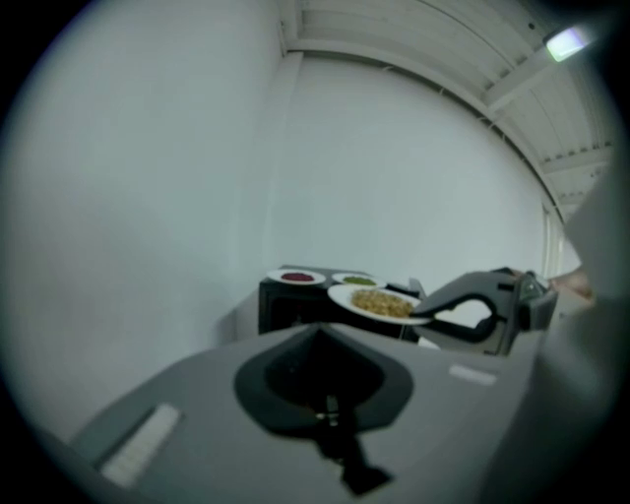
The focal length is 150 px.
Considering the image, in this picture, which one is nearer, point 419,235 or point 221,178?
point 221,178

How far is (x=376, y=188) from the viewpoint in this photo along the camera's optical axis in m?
0.726

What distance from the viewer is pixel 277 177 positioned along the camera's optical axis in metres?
0.690

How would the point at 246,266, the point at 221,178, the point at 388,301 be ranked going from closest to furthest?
1. the point at 388,301
2. the point at 221,178
3. the point at 246,266

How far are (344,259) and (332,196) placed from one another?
0.320 metres

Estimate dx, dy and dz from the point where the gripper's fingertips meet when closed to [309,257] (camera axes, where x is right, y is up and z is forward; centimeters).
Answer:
(-4.0, 2.7, 60.1)

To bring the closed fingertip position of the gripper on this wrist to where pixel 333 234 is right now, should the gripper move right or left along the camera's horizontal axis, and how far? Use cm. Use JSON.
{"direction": "right", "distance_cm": 7.5}

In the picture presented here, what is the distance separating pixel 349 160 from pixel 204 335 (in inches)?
41.18

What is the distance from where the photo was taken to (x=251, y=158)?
667 millimetres

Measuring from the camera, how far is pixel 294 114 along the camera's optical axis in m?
0.690

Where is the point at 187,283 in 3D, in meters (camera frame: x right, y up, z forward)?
(-0.407, -0.102, 0.378)

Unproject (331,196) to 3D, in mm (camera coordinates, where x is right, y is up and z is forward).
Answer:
(75, 278, 712)

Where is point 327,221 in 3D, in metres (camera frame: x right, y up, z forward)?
(0.054, 0.147, 0.713)

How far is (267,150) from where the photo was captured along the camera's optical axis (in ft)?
2.215

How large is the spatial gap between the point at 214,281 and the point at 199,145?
0.491 meters

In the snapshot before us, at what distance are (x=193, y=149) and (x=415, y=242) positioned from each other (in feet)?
3.455

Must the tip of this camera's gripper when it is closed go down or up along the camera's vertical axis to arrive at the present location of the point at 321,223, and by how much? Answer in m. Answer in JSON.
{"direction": "up", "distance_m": 0.190}

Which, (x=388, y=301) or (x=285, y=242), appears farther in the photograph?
(x=285, y=242)

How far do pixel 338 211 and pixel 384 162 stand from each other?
0.412 m

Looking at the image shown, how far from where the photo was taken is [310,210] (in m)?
0.707

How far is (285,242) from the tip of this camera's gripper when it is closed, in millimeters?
621

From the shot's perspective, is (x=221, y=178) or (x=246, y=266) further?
(x=246, y=266)

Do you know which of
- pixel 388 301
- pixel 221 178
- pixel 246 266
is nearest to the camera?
pixel 388 301

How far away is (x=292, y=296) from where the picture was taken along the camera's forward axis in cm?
31.1

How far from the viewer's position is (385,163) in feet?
2.380

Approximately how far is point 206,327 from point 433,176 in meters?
1.429

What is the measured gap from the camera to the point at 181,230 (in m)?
0.343
